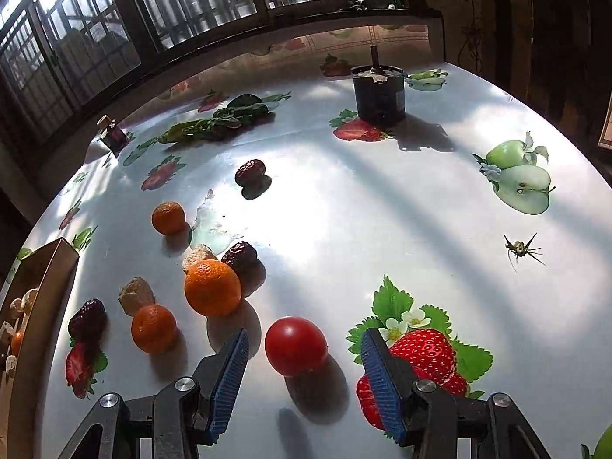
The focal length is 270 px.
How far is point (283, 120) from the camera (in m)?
0.316
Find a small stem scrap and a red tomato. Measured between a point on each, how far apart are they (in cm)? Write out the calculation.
Small stem scrap: pixel (519, 247), depth ≈ 13.9 cm
Red tomato: pixel (296, 346), depth ≈ 11.3 cm
Gap in the image plane ≈ 15.8 cm
Depth gap = 13.9 - 11.3 = 2.6 cm
Straight-line distance = √(gap in the image plane² + depth gap²) = √(15.8² + 2.6²) = 16.0 cm
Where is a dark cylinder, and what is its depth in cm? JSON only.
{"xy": [379, 96], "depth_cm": 23.6}
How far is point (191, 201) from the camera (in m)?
0.253
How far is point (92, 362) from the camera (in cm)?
16.5
